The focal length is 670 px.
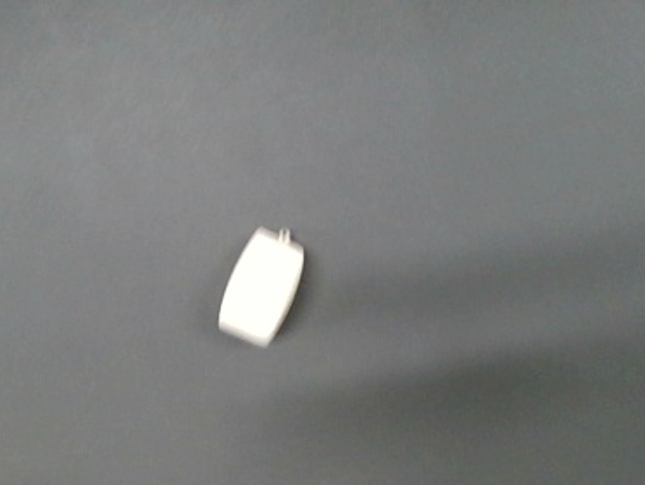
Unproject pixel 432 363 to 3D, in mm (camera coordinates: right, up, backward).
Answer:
(70, -78, -428)

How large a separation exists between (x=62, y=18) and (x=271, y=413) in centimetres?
27.4

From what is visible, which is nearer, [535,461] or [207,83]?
[207,83]

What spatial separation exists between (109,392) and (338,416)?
0.15 meters

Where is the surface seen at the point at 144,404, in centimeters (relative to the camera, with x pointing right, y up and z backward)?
(-11.8, -10.7, -42.7)

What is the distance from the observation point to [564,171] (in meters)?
0.42

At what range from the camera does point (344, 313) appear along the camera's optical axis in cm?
42.4

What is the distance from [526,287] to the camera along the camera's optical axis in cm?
42.4

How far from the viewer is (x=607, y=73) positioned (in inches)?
16.19

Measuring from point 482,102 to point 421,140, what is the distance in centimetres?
4.1

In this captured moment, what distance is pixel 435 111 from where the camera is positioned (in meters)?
0.41

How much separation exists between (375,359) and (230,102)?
0.18 metres

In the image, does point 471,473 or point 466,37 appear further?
point 471,473

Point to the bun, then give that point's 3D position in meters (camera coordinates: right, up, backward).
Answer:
(266,287), at (-0.034, -0.027, -0.398)

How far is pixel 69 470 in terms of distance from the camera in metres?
0.43

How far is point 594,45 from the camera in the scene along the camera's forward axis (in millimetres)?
409

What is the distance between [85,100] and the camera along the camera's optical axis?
0.41 m
